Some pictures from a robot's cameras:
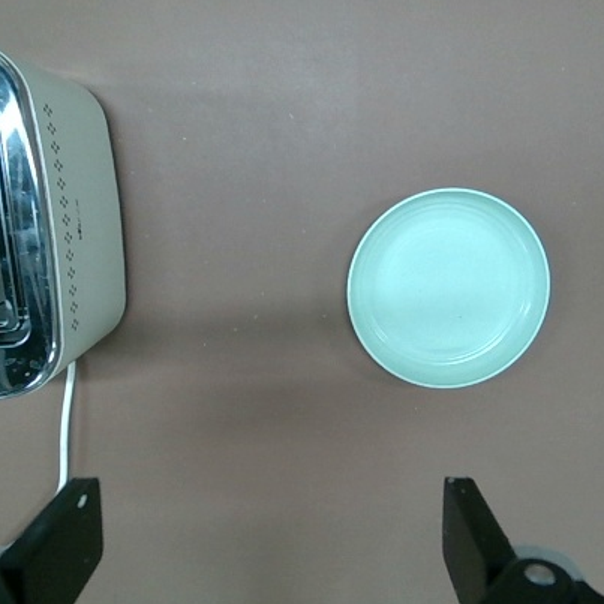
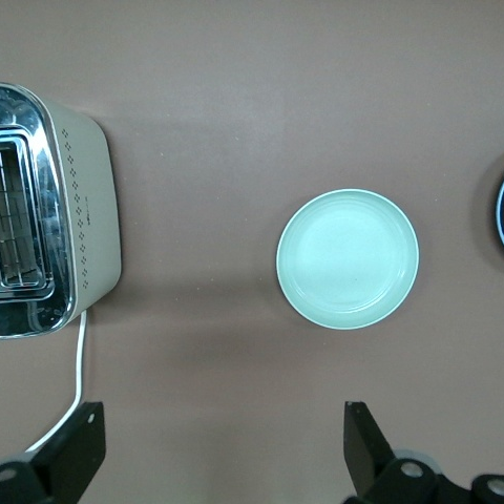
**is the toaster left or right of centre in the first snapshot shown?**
Left

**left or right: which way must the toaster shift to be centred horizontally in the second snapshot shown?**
Right

